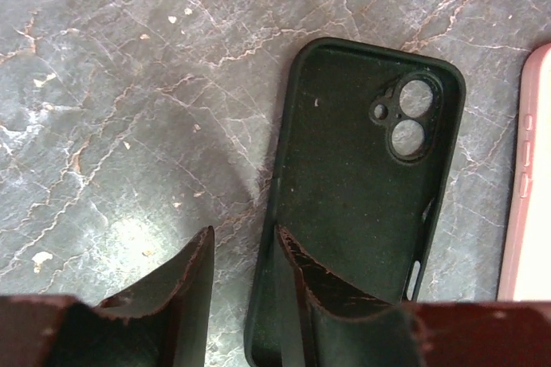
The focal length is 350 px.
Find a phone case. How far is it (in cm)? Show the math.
Position in the image: (358, 189)
Opposite edges: (268, 200), (433, 230)
Span in pixels = √((433 − 268)² + (230 − 200)²) = 168 px
Actual span ≈ 7.9 cm
Distance = focal length × actual span ÷ span in pixels = 350 × 7.9 ÷ 168 = 16.5 cm
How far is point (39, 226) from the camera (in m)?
0.15
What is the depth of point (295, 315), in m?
0.07
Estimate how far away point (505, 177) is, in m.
0.16
